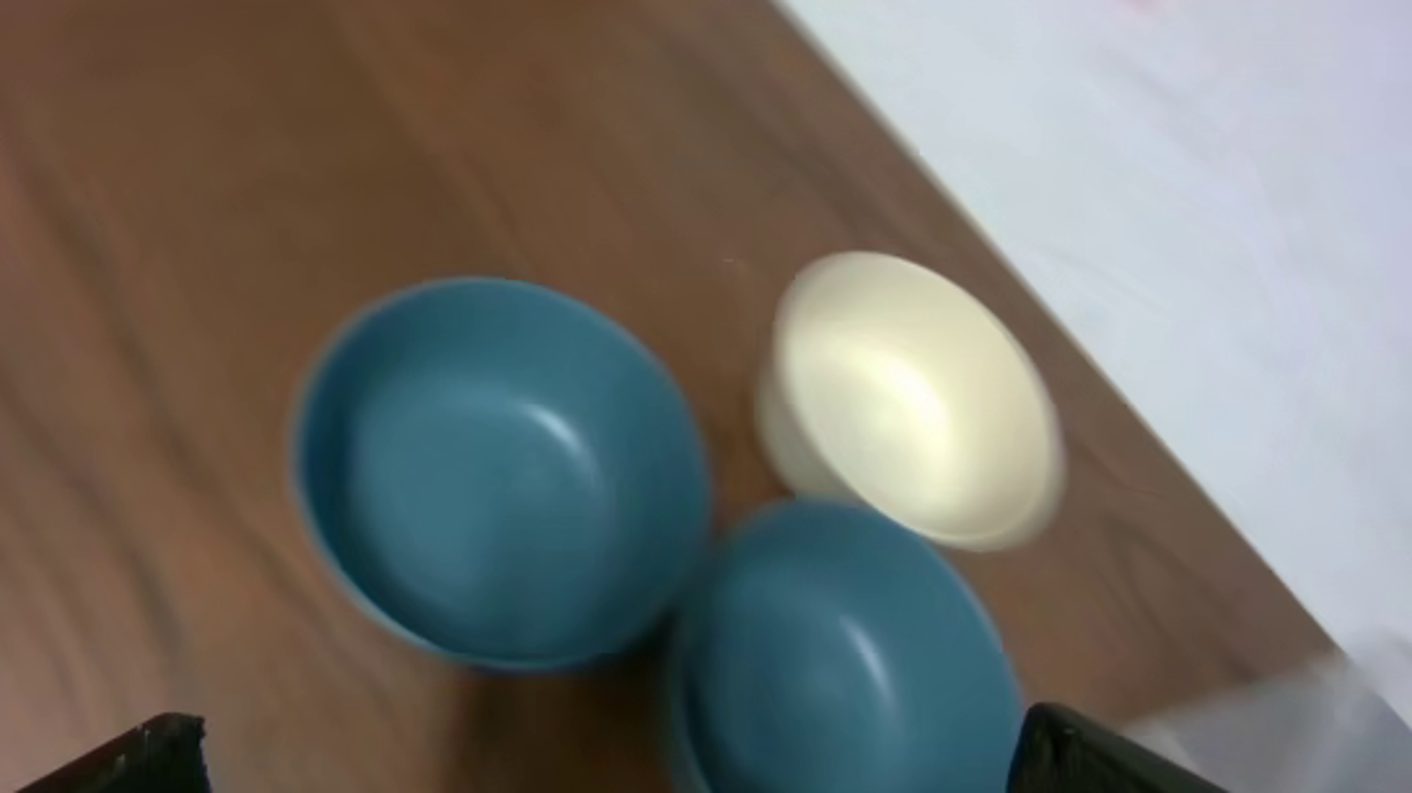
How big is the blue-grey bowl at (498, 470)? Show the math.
Physical size ≈ 17.1 cm
Edge pixels: (324, 357), (675, 591)
Apparent size = √((675 - 324)² + (591 - 357)²) = 422 px
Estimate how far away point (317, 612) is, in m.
0.346
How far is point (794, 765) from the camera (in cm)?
38.9
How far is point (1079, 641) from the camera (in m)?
0.482
